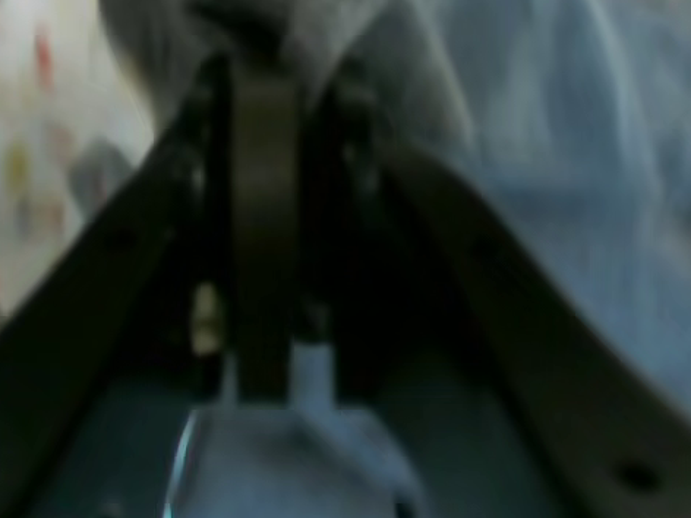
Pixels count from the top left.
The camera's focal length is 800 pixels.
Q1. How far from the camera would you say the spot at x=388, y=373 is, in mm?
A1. Roughly 99 mm from the viewpoint.

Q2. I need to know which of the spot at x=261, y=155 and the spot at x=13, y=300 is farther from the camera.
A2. The more distant is the spot at x=13, y=300.

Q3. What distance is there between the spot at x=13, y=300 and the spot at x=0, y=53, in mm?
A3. Approximately 95 mm.

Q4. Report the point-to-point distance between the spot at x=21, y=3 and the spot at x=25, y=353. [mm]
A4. approx 272 mm

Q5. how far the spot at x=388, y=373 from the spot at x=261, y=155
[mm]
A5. They're about 31 mm apart.

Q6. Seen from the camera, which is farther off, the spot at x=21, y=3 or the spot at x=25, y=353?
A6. That would be the spot at x=21, y=3.

